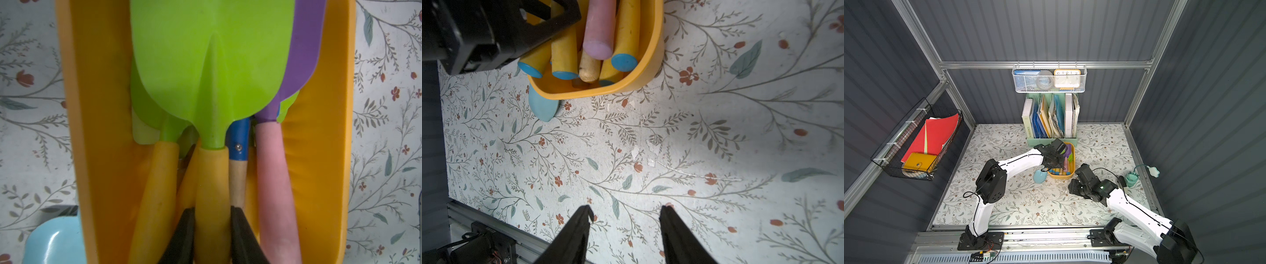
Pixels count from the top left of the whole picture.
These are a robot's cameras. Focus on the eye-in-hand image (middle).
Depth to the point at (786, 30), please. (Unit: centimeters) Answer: It's 12.7 cm away.
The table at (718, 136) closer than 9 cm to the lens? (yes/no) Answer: No
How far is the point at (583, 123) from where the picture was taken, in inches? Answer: 9.1 in from the camera.
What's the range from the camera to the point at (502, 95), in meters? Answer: The depth is 0.325 m.
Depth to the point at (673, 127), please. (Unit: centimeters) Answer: Somewhere near 17.1 cm.
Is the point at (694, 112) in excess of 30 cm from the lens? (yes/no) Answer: No
